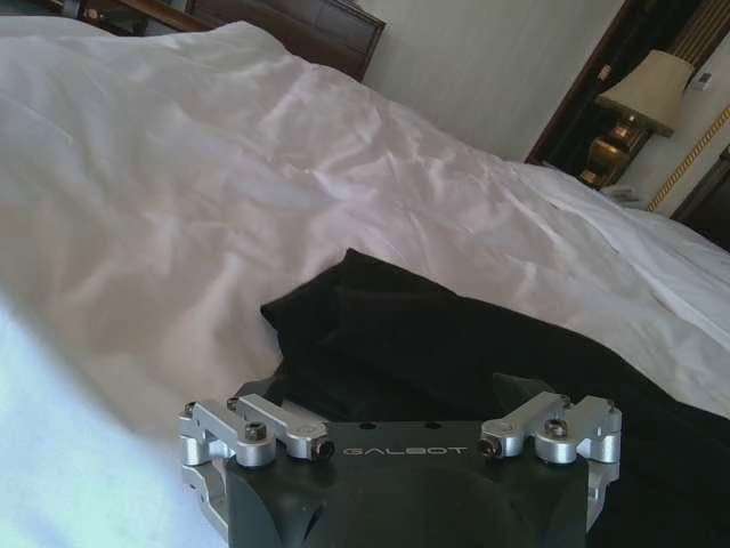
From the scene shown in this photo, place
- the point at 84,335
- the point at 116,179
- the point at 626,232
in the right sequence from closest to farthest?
the point at 84,335 → the point at 116,179 → the point at 626,232

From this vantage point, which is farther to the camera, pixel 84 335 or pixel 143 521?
pixel 84 335

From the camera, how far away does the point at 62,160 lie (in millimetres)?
316

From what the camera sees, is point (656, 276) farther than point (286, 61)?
No

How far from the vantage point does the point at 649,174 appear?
2469 millimetres

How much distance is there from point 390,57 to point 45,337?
3.601m

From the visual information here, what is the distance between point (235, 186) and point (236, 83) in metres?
0.415

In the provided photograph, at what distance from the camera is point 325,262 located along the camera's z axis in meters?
0.382

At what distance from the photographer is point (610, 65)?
3313 millimetres

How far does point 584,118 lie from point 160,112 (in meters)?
3.743

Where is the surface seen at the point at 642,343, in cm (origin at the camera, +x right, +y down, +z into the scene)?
(36.9, 8.4, 59.7)

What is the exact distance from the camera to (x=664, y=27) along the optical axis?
3144mm

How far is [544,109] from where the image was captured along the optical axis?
11.817 feet

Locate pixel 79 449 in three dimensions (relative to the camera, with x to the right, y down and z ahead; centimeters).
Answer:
(-11.0, 6.5, 17.1)

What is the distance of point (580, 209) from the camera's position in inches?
48.37

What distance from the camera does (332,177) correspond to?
56.1 cm

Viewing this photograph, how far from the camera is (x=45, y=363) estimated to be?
7.38 inches

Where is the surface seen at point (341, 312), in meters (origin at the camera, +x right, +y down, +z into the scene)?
(-0.016, 0.021, 0.291)

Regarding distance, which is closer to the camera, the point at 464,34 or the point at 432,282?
the point at 432,282

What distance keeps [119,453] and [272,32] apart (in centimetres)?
311.5

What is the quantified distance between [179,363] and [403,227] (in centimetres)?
32.0

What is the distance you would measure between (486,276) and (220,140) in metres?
0.337

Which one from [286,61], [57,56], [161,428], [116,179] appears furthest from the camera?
[286,61]
